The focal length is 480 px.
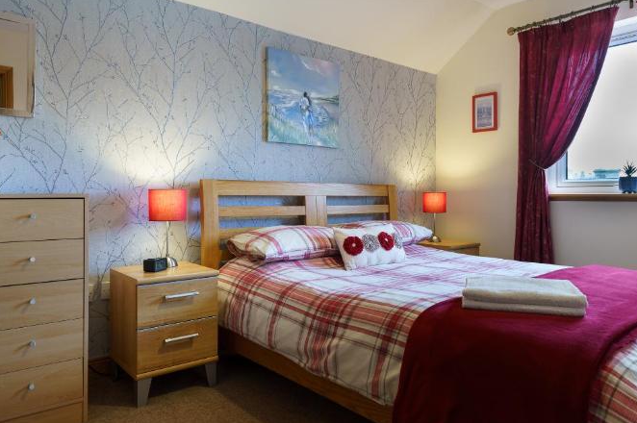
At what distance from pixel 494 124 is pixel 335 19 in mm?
1744

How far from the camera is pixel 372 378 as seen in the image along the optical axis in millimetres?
1887

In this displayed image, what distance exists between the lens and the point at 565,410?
4.48 feet

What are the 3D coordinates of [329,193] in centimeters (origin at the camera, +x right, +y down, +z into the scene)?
(9, -15, 379)

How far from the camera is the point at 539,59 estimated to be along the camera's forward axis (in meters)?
3.91

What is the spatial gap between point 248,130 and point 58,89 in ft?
4.09

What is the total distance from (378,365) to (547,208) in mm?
2714

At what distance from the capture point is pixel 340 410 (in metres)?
2.44

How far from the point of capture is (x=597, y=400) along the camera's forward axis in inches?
53.7

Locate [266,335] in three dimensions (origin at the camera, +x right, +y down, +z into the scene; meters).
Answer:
(-0.26, 0.60, 2.45)

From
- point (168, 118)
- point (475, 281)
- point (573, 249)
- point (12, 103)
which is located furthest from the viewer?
point (573, 249)

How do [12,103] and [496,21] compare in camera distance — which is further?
[496,21]

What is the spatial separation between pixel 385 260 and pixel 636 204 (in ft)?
6.48

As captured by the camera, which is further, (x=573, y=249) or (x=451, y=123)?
(x=451, y=123)

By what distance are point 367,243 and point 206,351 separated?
1154 mm

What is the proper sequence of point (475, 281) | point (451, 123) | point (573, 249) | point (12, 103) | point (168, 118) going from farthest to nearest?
point (451, 123), point (573, 249), point (168, 118), point (12, 103), point (475, 281)

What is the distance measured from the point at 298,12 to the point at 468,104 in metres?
1.96

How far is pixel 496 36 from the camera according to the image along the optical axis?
14.0 feet

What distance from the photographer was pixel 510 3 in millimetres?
4121

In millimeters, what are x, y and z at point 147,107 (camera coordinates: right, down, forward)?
(-1069, -660, 2980)

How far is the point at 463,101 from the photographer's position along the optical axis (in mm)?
4584

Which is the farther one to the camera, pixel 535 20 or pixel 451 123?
pixel 451 123

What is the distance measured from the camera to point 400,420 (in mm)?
1756
